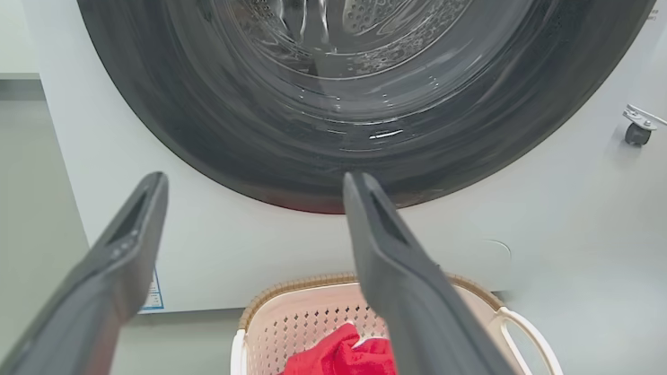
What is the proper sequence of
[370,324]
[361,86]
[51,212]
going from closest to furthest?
[361,86]
[370,324]
[51,212]

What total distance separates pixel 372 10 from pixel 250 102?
0.152m

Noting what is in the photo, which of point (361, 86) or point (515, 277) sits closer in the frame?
point (361, 86)

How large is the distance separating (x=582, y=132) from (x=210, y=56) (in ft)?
1.364

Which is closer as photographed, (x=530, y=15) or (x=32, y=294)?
(x=530, y=15)

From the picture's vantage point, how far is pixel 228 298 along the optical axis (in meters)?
0.591

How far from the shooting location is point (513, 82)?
1.533 ft

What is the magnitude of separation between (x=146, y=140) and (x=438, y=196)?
0.316m

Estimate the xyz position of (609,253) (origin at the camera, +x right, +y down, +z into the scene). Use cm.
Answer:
(48.9, 11.7, 87.1)

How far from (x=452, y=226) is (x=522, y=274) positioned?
0.181 metres

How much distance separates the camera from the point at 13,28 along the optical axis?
925mm

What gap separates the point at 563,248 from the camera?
2.819 ft

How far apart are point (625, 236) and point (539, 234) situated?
0.391m

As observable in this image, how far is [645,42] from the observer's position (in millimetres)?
471

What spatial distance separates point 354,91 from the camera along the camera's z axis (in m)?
0.455

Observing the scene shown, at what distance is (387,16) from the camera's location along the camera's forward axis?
44.5 cm

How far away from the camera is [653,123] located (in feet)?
4.310

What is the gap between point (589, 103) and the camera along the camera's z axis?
19.89 inches

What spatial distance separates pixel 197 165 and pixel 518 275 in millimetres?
510

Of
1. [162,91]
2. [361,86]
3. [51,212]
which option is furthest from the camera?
[51,212]

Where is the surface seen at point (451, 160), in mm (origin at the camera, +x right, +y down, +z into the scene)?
(121, -29, 486)

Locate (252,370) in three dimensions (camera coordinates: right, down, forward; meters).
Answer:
(-0.089, 0.203, 0.484)

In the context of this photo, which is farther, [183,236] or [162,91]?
[183,236]
